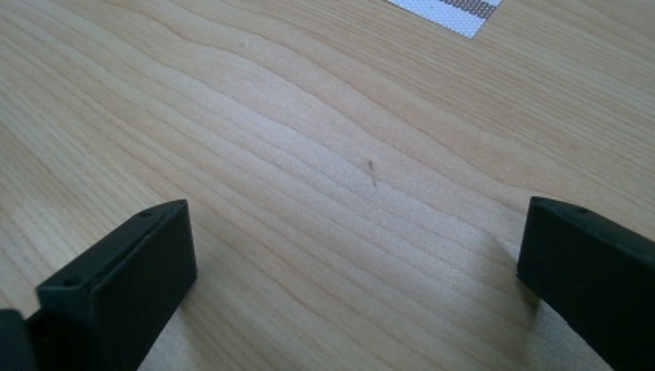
Question: how far is the point at 468,356 from the point at 547,90 in real life
Report lengths in centimetres. Just the number.
Answer: 11.7

Question: how far is the point at 323,282 from the point at 300,166 in real life
Report lengths in centimetres. Just the number.
Answer: 4.5

Question: how far is the point at 620,207 from the point at 306,166 in real life
Report lengths in centimetres. Just the number.
Answer: 11.7

Question: Relative to the camera, is the point at 468,356 nearer than the point at 385,170? True or false?
Answer: True

Question: What distance separates the point at 620,207 from the camera? Report lengths in centimetres. Just the number.
Answer: 12.3

Question: In this image, which is closer: the point at 323,282 or the point at 547,90?
Answer: point at 323,282

Question: What depth would a depth sensor at the camera report for the point at 300,166? Report lengths in centimetres. Just the number.
Answer: 13.0

Question: Depth of the point at 306,166 from the viewer? Report lengths in centimetres. Just the number.
Answer: 13.0

